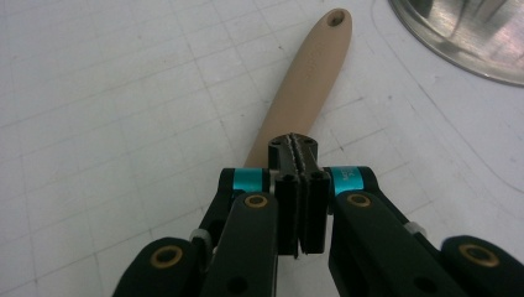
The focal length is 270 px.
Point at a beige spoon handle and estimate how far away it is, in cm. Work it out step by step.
Position in the image: (313, 71)
Edges: (282, 82), (323, 102)
Span in the image = sqrt((323 - 282)^2 + (102 - 82)^2) = 46 px
Actual span: about 2.0 cm
Depth = focal length * actual span / span in the image = 270 * 2.0 / 46 = 11.7 cm
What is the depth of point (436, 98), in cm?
13.9
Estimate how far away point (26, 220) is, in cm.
11.8
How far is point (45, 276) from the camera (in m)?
0.110
